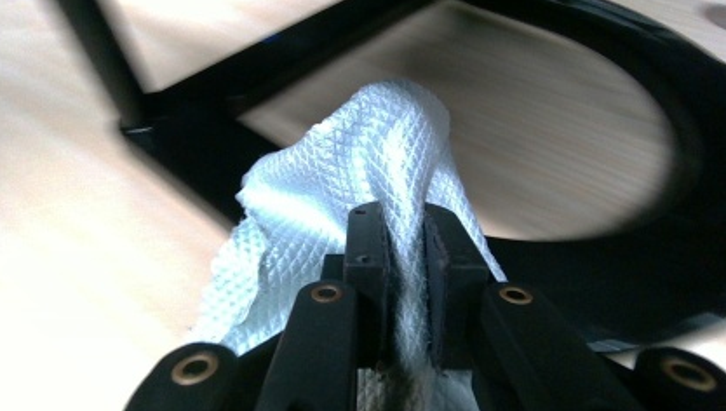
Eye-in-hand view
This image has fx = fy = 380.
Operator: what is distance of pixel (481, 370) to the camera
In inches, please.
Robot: 2.7
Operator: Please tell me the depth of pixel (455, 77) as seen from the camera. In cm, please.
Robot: 20.6
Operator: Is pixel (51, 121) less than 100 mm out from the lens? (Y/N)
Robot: N
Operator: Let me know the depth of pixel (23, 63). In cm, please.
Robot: 20.1
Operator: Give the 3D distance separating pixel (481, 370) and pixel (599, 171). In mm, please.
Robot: 133
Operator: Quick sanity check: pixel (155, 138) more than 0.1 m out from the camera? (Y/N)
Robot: Y
